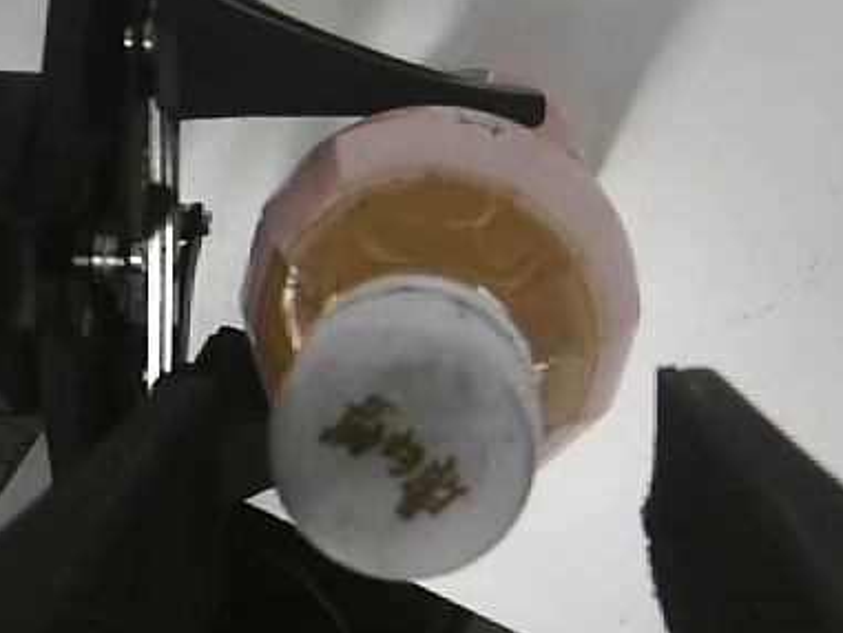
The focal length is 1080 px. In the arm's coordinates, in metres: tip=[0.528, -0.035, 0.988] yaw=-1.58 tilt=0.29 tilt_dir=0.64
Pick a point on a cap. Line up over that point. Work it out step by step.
Cap: pixel (401, 426)
Spot straight below the gripper: (437, 452)
Gap right in the picture ≈ -0.002 m
Gap up in the picture ≈ 0.007 m
Picture right, in the arm's axes = (cos(yaw), sin(yaw)) = (cos(-1.58), sin(-1.58)) = (-0.009, -1.000)
Picture up, in the arm's axes = (-sin(yaw), cos(yaw)) = (1.000, -0.009)
Move = gap right · picture right + gap up · picture up = -0.002 · (-0.009, -1.000) + 0.007 · (1.000, -0.009) = (0.007, 0.002) m
Goal = tip + move = (0.528, -0.035) + (0.007, 0.002) = (0.535, -0.033) m
Length of the move = √(0.007² + 0.002²) = 0.007 m
Lined up to begin with (within 0.02 m)? 0.007 < 0.02, so yes
